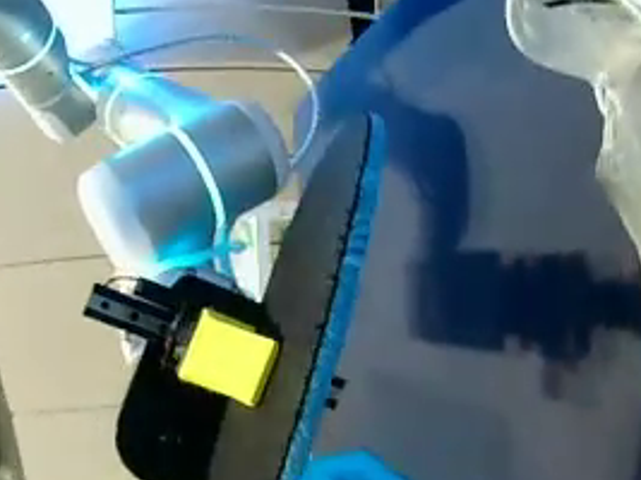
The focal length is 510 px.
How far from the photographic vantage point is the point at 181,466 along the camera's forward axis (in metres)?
0.24

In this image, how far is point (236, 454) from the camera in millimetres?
146

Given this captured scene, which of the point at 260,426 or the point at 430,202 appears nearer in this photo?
the point at 260,426

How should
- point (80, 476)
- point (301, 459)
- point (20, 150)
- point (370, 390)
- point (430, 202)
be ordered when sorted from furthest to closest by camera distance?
point (80, 476), point (20, 150), point (370, 390), point (430, 202), point (301, 459)

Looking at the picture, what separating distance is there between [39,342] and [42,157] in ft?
2.84

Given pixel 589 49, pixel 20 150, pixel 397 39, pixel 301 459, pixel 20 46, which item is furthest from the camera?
pixel 20 150

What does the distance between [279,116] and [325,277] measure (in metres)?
2.18

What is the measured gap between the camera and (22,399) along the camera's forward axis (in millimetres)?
2083

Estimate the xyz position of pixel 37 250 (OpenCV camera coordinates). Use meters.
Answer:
(-1.231, 0.009, 1.983)

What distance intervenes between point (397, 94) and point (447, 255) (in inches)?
9.01

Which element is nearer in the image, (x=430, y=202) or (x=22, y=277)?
(x=430, y=202)

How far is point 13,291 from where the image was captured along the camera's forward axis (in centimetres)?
197.8

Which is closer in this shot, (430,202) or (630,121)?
(630,121)

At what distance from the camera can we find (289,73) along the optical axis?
7.209 feet

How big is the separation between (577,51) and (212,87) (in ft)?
6.79

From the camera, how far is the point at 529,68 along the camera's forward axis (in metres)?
0.41

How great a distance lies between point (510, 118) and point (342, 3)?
7.114ft

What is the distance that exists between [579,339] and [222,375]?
0.32 meters

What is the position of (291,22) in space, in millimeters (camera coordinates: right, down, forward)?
(-104, -1018, 2215)

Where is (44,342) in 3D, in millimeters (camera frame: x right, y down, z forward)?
(-1281, 443, 2078)

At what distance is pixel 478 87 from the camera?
484 millimetres

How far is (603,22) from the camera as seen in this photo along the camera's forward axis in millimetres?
192

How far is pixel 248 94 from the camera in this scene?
216.5 cm
